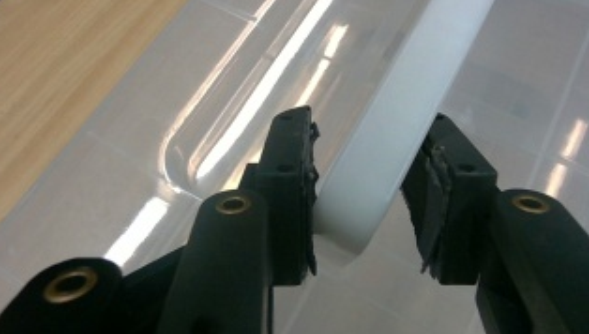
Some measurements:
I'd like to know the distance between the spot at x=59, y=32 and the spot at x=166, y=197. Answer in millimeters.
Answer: I get 204 mm.
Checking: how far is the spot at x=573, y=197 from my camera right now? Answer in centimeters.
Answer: 27.7 cm from the camera.
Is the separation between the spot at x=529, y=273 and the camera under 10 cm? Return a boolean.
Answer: True
